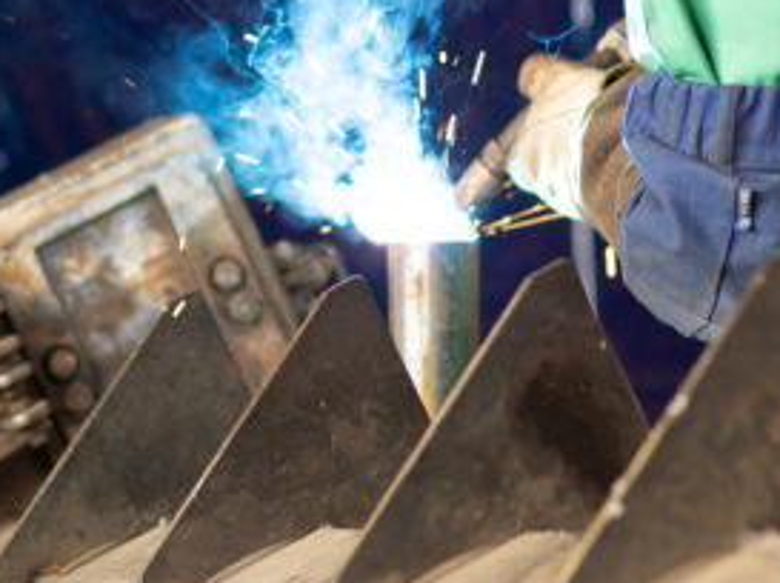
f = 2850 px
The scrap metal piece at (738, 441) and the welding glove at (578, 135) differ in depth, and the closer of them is the scrap metal piece.
